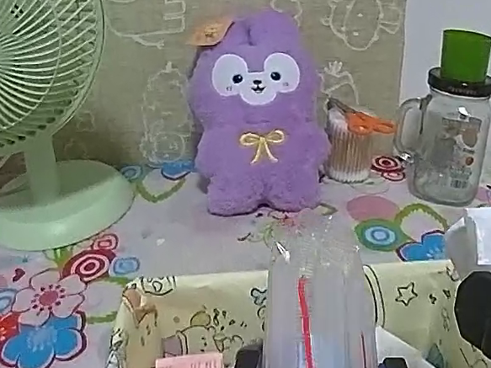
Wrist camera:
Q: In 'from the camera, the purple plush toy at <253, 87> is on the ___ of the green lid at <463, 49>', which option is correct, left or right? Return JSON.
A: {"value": "left"}
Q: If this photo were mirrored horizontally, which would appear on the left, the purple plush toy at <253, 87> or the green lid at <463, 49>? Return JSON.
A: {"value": "the green lid"}
